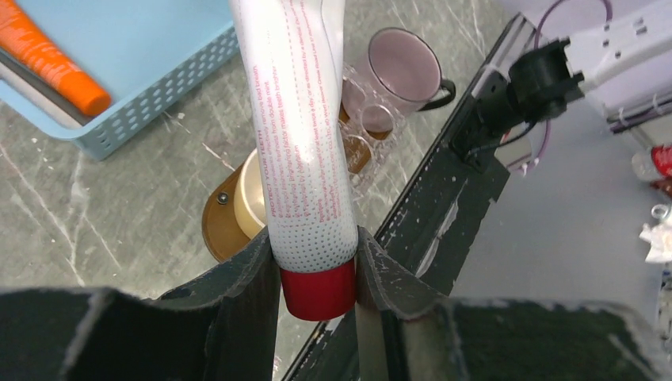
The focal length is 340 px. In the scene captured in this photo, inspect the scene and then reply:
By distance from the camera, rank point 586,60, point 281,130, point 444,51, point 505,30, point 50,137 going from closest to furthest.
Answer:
point 281,130, point 50,137, point 586,60, point 444,51, point 505,30

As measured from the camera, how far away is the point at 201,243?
34.2 cm

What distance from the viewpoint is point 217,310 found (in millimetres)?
63

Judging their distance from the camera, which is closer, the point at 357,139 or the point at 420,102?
the point at 357,139

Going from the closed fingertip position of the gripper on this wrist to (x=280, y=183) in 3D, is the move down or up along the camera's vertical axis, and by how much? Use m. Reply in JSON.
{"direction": "up", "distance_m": 0.020}

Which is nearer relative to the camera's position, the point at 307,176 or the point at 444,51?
the point at 307,176

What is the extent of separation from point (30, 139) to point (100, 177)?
0.066m

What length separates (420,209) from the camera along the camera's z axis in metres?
0.454

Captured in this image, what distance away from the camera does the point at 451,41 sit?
22.53 inches

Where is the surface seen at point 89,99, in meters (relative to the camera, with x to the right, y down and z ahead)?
(-0.226, -0.086, 0.311)

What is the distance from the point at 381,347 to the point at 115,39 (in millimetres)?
423

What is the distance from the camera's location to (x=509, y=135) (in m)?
0.553

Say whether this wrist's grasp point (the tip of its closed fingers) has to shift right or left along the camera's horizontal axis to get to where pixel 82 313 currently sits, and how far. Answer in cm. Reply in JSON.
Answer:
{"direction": "left", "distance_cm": 2.0}

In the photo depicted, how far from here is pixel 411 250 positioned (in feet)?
1.417

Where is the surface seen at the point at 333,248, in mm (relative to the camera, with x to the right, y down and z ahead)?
(-1, 18, 110)

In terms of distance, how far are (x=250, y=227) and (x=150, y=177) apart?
0.486 feet

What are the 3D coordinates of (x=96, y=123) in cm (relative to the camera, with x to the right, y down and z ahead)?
(-18.2, -5.3, 25.8)

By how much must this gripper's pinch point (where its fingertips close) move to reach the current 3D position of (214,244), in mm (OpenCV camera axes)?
(-107, 30, 170)

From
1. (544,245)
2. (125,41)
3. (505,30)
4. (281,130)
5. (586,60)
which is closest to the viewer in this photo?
(281,130)

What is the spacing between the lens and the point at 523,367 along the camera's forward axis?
0.099 ft

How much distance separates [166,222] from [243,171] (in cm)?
14.2

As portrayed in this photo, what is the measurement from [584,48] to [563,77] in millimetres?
36

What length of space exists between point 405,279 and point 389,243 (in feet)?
1.121

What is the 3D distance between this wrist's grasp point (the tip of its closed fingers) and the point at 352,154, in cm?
17.3

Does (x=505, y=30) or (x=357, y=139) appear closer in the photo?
(x=357, y=139)

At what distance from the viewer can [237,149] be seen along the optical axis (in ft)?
1.250

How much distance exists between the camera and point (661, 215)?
65.7cm
